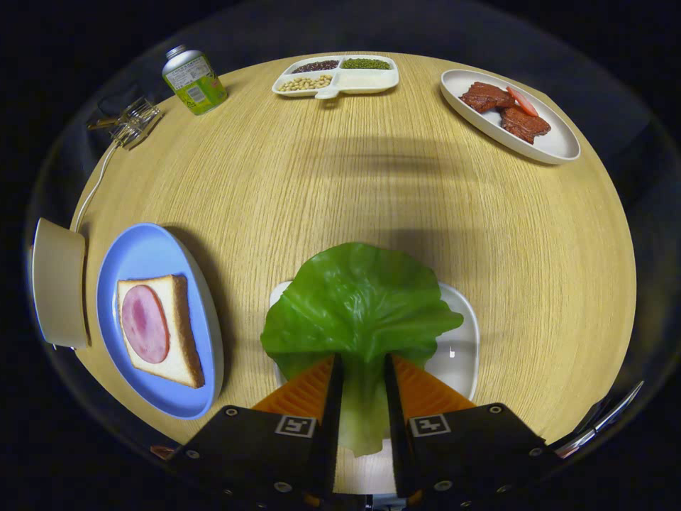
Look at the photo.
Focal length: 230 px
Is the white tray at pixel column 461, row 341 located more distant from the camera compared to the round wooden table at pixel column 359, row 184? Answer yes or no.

no

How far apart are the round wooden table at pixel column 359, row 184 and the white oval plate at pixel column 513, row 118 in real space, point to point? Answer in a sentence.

Between the round wooden table at pixel column 359, row 184 and the white oval plate at pixel column 513, row 118, the distance is 21.1 cm.

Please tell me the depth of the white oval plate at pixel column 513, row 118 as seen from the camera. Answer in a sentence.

The range from the camera to the white oval plate at pixel column 513, row 118 is 16.1 cm.

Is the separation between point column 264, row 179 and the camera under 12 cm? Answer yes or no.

no

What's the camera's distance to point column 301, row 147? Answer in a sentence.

Point column 301, row 147 sits 20.1 cm from the camera.

